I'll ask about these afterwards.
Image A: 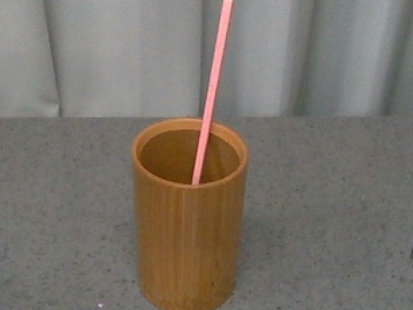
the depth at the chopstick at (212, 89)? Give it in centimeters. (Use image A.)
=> 39.8 cm
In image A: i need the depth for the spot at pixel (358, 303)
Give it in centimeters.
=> 44.6 cm
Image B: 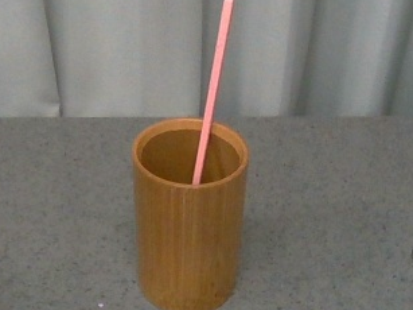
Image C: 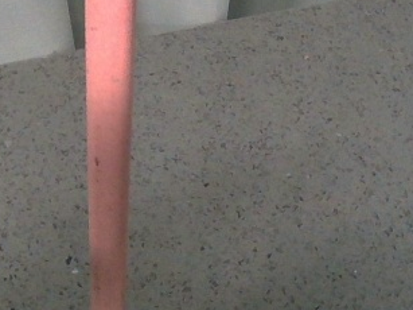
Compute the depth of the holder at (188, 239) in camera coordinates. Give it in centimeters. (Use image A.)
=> 37.6 cm
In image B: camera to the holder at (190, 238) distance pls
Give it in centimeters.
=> 37.5 cm
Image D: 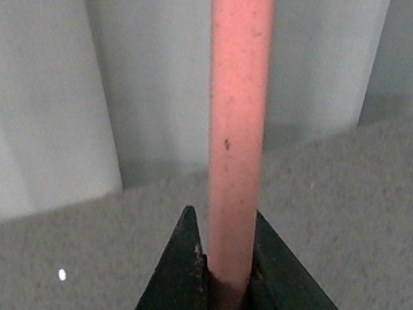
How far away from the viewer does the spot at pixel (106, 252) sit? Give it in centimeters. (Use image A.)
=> 47.2 cm
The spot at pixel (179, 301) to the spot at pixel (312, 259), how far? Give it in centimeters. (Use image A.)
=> 13.0 cm
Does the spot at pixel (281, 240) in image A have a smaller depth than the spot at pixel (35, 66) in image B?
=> yep
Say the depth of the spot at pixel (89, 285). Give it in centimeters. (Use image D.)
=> 37.8 cm
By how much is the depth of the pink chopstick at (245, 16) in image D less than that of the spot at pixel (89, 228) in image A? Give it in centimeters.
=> 42.9 cm
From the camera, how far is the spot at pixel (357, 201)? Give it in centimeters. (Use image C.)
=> 29.7 cm
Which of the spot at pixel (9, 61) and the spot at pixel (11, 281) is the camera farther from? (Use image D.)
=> the spot at pixel (11, 281)
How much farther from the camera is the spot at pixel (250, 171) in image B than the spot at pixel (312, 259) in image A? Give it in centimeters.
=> 9.5 cm
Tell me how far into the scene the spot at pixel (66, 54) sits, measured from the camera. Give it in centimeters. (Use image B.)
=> 61.7 cm
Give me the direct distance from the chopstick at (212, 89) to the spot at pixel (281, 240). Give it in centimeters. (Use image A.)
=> 17.0 cm
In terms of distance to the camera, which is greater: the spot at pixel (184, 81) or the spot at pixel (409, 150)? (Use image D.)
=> the spot at pixel (409, 150)
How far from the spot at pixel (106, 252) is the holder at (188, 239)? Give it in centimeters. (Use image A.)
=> 12.5 cm
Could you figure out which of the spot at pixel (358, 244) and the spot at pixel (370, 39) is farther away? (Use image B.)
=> the spot at pixel (370, 39)
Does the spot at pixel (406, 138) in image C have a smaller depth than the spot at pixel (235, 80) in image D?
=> nope
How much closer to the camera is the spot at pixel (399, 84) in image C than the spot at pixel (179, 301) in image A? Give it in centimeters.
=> 7.6 cm
